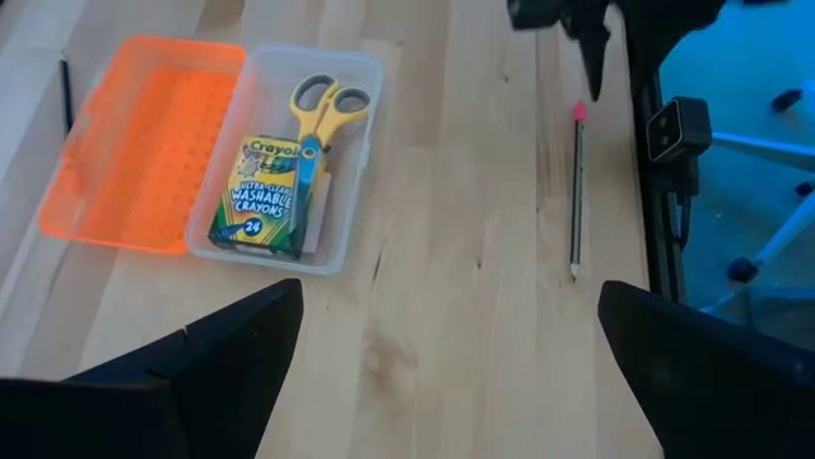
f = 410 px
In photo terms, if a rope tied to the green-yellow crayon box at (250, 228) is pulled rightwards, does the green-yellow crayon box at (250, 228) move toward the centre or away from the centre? toward the centre
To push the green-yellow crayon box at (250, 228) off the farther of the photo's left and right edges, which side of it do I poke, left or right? left
